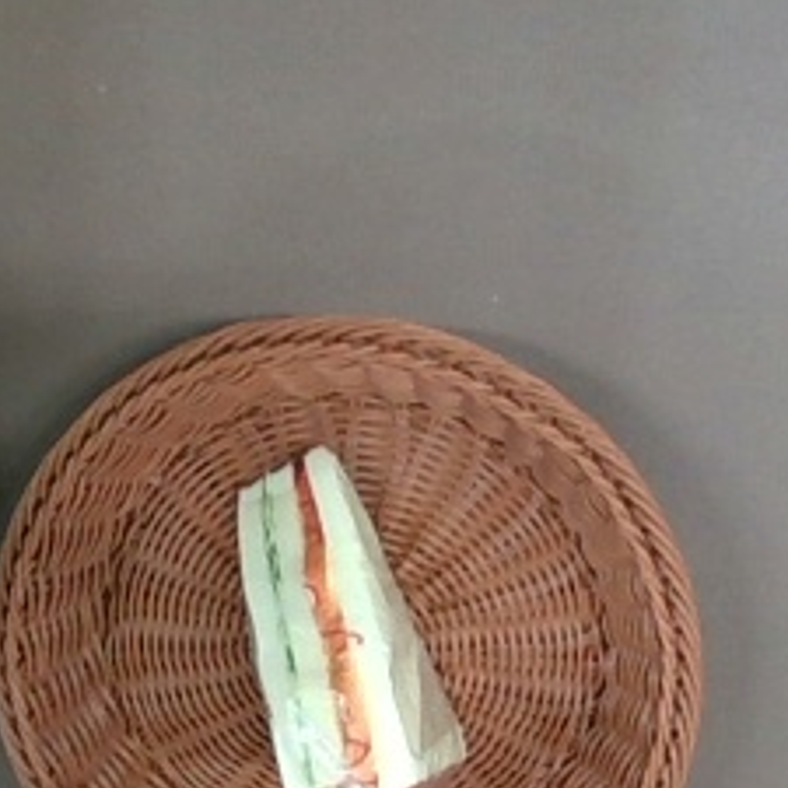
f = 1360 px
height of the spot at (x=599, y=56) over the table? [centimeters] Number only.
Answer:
0.0
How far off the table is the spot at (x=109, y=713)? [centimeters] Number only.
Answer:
2.0
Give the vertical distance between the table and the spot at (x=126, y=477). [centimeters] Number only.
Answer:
2.7
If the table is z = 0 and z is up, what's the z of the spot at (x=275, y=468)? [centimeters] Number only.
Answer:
2.6
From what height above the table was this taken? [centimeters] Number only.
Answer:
56.9
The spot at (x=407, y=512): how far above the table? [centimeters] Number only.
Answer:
1.7
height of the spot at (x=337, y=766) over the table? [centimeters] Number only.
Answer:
12.5
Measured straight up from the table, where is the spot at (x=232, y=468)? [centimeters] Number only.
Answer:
1.5
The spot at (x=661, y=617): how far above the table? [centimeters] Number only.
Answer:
5.9
